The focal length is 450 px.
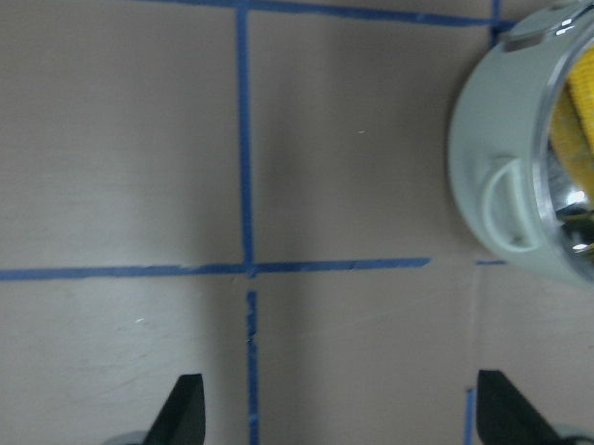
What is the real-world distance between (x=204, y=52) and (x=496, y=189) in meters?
0.264

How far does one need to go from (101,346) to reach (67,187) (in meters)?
0.145

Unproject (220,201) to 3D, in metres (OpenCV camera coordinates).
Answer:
(-0.069, -0.019, 0.405)

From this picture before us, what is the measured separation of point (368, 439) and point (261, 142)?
0.330 metres

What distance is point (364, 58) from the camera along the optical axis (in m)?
0.408

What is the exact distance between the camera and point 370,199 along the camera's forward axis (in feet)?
1.413

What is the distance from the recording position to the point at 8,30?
35.2 centimetres

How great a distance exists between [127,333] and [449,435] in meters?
0.360

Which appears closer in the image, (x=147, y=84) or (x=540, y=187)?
(x=540, y=187)

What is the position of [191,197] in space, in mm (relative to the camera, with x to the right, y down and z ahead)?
(-94, -22, 400)

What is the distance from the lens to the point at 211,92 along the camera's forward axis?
1.272 ft

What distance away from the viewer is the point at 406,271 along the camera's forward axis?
45.0 centimetres

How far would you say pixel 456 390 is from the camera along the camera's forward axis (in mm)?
485

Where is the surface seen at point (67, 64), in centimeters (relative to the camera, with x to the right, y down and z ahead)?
(-18.6, -12.8, 36.4)

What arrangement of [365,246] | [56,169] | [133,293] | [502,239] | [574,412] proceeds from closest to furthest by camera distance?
1. [502,239]
2. [56,169]
3. [133,293]
4. [365,246]
5. [574,412]

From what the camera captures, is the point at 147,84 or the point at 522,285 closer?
the point at 147,84

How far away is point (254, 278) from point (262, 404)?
0.131 metres

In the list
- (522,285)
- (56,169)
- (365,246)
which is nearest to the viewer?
(56,169)

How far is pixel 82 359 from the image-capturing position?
15.97 inches

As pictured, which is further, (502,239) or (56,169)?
(56,169)

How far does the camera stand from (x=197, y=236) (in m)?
0.406

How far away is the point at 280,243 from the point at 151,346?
0.499 feet

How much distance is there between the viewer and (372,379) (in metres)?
0.464
